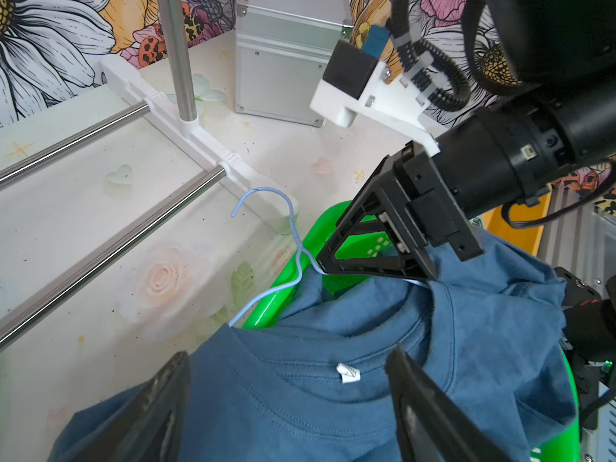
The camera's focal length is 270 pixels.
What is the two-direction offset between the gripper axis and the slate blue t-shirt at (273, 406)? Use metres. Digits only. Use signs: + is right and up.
-0.012, -0.078
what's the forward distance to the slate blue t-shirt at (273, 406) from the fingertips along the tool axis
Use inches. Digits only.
1.2
